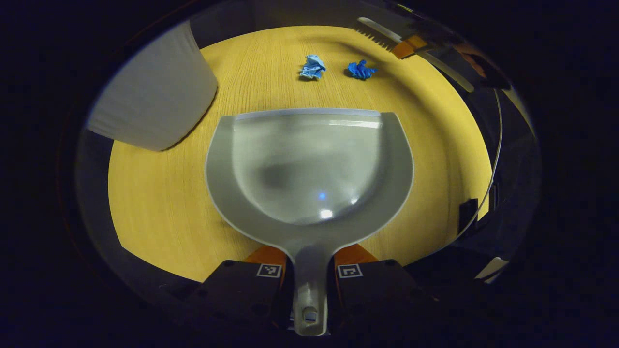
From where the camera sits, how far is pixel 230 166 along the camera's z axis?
5.81 inches

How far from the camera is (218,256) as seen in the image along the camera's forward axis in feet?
0.490

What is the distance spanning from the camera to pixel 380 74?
0.202 meters

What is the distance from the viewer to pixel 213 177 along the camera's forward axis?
12.5 cm

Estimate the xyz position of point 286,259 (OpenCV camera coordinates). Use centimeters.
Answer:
(-1.6, 6.5, 9.1)

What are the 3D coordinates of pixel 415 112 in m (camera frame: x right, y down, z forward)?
(0.180, -0.123, 0.195)

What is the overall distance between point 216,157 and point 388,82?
29.6cm

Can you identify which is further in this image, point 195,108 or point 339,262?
point 195,108

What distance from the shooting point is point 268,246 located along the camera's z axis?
109mm

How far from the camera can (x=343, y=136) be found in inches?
6.22

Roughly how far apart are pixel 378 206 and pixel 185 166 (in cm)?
24.4

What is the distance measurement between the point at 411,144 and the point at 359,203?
136mm

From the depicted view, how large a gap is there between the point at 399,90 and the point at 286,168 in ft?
0.816

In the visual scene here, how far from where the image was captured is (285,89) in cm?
18.7

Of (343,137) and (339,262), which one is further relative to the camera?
(343,137)

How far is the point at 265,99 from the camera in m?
0.184

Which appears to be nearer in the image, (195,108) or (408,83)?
(195,108)

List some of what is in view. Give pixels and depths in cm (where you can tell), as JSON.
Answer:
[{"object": "white ribbed garbage bin", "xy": [154, 94]}, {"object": "grey dustpan", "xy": [309, 164], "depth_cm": 15.6}, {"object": "broom", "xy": [387, 36]}, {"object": "cable", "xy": [500, 144]}, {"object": "wooden desktop", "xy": [159, 203]}, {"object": "pale blue wad", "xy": [312, 66], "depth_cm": 17.8}]
